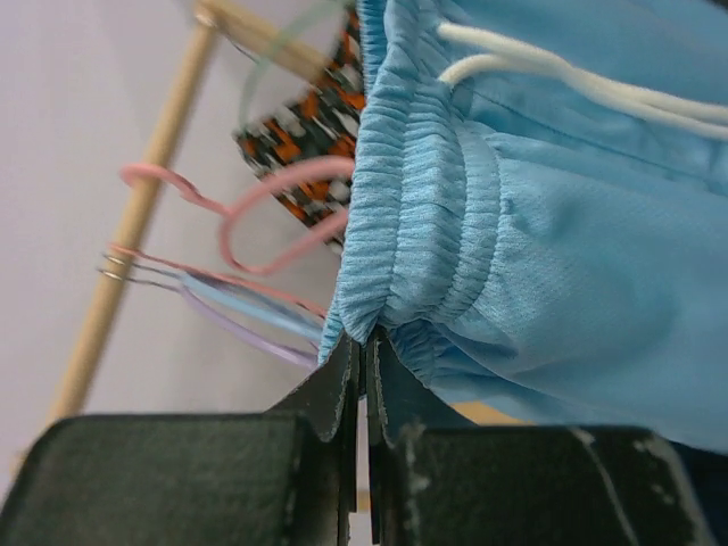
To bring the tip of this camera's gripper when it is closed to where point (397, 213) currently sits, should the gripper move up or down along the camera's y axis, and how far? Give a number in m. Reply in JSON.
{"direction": "up", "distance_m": 0.037}

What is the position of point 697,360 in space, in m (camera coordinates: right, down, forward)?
(0.116, 0.030, 0.157)

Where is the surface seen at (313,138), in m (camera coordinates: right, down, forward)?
(-0.079, -0.191, 0.622)

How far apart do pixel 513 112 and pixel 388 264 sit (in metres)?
0.090

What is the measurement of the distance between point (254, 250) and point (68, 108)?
341 mm

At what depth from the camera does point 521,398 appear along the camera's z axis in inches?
7.09

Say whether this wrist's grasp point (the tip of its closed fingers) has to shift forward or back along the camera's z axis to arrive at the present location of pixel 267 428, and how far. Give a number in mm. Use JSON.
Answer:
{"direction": "back", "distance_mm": 115}

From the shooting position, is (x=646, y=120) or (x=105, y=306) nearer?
(x=646, y=120)

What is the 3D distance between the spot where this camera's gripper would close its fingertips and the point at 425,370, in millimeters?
27

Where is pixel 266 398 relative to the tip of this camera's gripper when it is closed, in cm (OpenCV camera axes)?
(-17.4, 19.2, 60.8)

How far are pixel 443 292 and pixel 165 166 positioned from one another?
433 millimetres

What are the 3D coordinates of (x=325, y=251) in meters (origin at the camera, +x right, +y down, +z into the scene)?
(-0.082, -0.042, 0.829)

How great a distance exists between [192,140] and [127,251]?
0.356 metres

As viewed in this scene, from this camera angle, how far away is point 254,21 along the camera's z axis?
0.524 meters

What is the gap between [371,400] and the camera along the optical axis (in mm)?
85

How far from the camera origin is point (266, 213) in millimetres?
783

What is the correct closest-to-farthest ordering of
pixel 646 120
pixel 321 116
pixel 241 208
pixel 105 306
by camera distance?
pixel 646 120 → pixel 105 306 → pixel 241 208 → pixel 321 116

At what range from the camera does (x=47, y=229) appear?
627 millimetres

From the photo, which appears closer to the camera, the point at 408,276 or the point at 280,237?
the point at 408,276

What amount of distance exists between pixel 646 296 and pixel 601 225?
0.098 ft

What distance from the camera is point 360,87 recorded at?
0.538m

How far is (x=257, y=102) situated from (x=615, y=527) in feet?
2.776

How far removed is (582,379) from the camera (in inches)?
6.28

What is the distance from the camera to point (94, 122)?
26.18 inches

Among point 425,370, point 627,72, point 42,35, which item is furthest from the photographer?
point 42,35

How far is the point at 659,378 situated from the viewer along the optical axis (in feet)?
0.520
